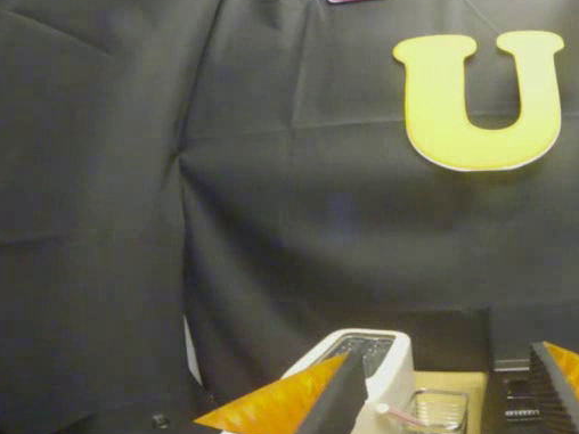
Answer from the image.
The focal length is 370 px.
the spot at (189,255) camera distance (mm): 825
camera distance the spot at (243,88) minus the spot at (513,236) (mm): 267
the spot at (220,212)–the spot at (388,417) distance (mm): 590
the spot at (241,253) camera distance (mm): 806
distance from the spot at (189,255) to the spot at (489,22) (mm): 880
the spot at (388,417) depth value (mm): 352
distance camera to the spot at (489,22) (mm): 578
